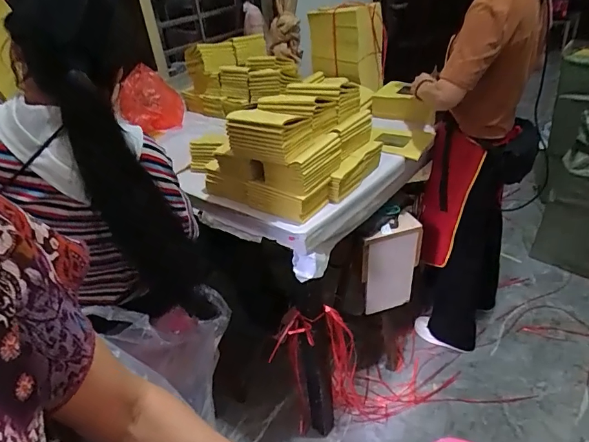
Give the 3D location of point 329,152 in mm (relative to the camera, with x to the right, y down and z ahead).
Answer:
(81, -162, 1014)

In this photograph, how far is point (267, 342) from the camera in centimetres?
149.5

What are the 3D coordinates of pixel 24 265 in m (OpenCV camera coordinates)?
(-0.157, 0.026, 0.252)

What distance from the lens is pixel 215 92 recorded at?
167.6 cm

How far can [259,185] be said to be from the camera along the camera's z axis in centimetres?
102.6

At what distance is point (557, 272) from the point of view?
188.5 cm

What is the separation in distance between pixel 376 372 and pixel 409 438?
23.6 centimetres

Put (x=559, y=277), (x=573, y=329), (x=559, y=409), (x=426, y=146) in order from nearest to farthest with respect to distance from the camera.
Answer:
(x=426, y=146) < (x=559, y=409) < (x=573, y=329) < (x=559, y=277)

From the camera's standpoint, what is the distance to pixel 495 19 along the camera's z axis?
1013 millimetres

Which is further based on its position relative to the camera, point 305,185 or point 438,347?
point 438,347

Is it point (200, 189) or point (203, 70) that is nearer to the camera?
point (200, 189)

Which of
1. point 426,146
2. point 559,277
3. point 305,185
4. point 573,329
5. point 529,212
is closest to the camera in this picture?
point 305,185

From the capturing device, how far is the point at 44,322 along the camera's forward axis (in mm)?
264

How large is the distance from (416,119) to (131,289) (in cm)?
99.5

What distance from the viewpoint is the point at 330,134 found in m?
1.022

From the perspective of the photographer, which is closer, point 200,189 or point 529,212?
point 200,189

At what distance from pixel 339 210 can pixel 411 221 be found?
1.086 ft

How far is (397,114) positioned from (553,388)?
104.6 centimetres

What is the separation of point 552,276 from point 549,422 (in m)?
0.695

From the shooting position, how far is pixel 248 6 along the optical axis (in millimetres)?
2263

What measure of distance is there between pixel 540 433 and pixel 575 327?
46.2 centimetres

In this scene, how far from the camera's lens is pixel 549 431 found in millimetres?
1352

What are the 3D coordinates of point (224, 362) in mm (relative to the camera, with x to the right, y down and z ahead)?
(-253, 509, 1556)
